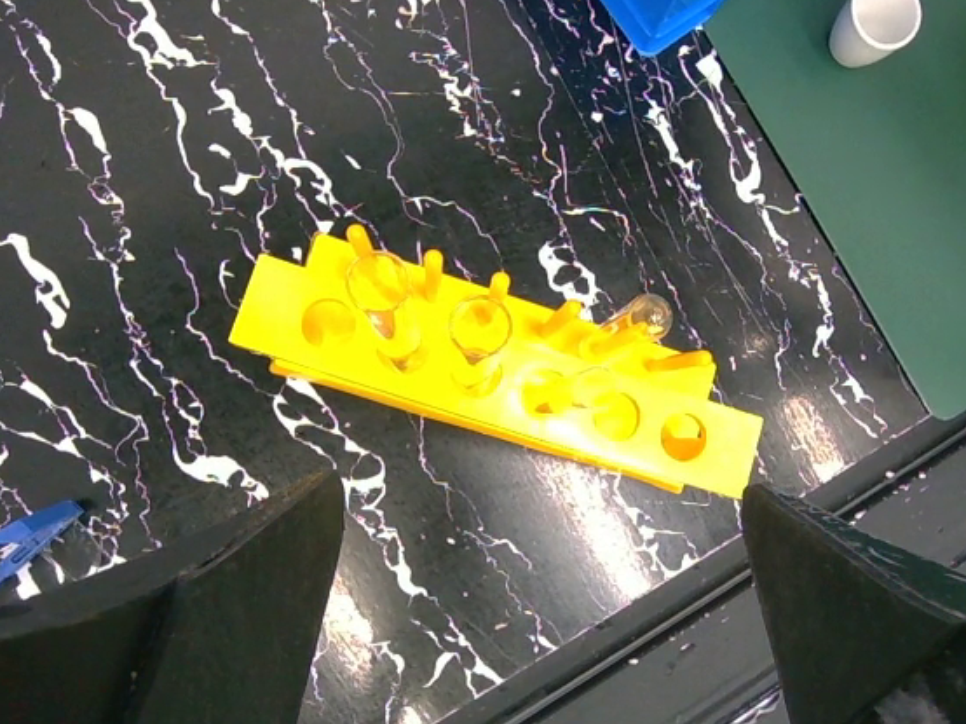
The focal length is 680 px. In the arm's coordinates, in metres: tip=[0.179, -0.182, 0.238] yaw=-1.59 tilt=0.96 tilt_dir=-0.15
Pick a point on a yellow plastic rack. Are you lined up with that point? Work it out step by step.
Yellow plastic rack: pixel (654, 430)
Spot straight below the gripper: (475, 475)
Gap right in the picture ≈ 0.072 m
Gap up in the picture ≈ 0.022 m
Picture right, in the arm's axes = (cos(yaw), sin(yaw)) = (cos(-1.59), sin(-1.59)) = (-0.019, -1.000)
Picture up, in the arm's axes = (-sin(yaw), cos(yaw)) = (1.000, -0.019)
Move = gap right · picture right + gap up · picture up = 0.072 · (-0.019, -1.000) + 0.022 · (1.000, -0.019) = (0.021, -0.072) m
New position = tip + move = (0.179, -0.182) + (0.021, -0.072) = (0.200, -0.254) m
Distance to move = √(0.021² + (-0.072)²) = 0.075 m
Lined up (within 0.02 m)? 0.075 ≥ 0.02, so no
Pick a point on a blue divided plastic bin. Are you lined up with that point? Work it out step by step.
Blue divided plastic bin: pixel (654, 14)
Spot straight below the gripper: (475, 475)
Gap right in the picture ≈ 0.090 m
Gap up in the picture ≈ 0.253 m
Picture right, in the arm's axes = (cos(yaw), sin(yaw)) = (cos(-1.59), sin(-1.59)) = (-0.019, -1.000)
Picture up, in the arm's axes = (-sin(yaw), cos(yaw)) = (1.000, -0.019)
Move = gap right · picture right + gap up · picture up = 0.090 · (-0.019, -1.000) + 0.253 · (1.000, -0.019) = (0.251, -0.095) m
New position = tip + move = (0.179, -0.182) + (0.251, -0.095) = (0.430, -0.277) m
Distance to move = √(0.251² + (-0.095)²) = 0.268 m
Lined up (within 0.02 m)? 0.268 ≥ 0.02, so no
